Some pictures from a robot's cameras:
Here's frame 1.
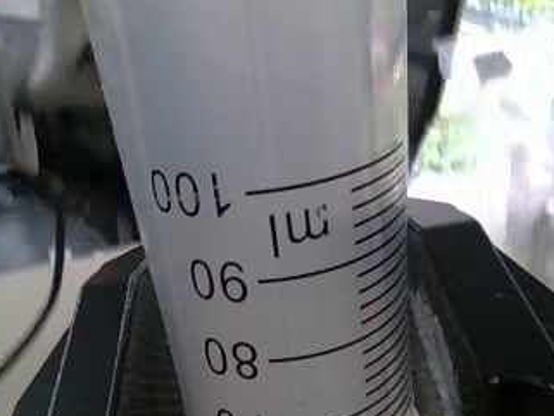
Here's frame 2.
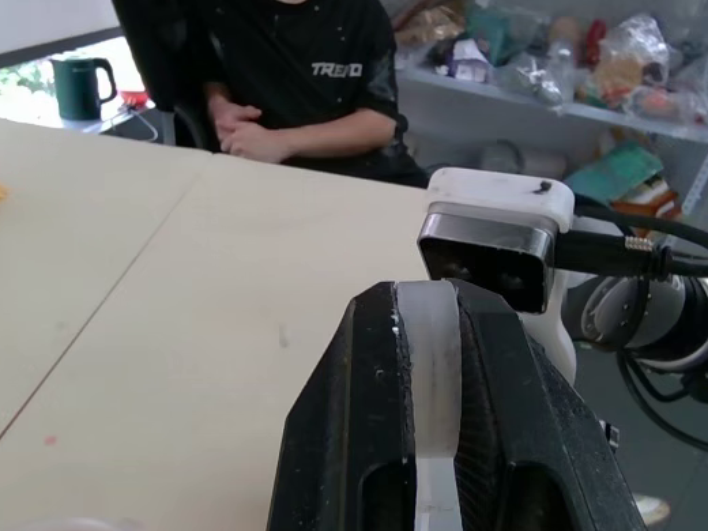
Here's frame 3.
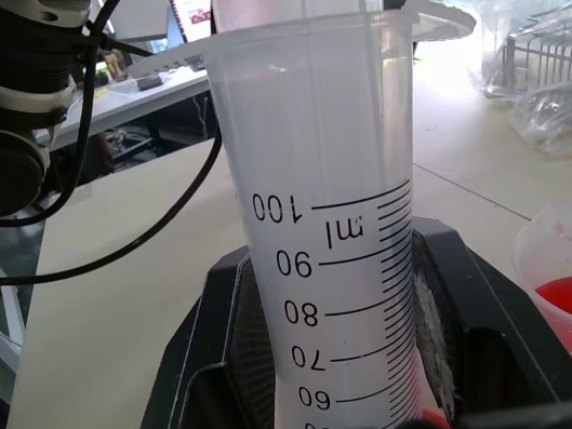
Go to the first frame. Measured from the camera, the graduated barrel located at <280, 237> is 70 millimetres away.
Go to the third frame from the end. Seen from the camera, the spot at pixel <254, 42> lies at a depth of 65 millimetres.
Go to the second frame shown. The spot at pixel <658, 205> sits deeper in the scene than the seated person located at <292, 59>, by 654 millimetres.
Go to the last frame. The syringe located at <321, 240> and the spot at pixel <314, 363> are 26 millimetres apart.
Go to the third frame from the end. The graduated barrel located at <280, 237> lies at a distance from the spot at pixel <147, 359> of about 20 millimetres.
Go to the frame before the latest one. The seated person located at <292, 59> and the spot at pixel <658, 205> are 1261 millimetres apart.
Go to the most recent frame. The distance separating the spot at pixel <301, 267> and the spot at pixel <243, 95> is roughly 29 millimetres.
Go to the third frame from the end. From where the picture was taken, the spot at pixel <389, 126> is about 74 millimetres away.
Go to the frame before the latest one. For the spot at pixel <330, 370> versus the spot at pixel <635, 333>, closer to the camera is the spot at pixel <330, 370>.
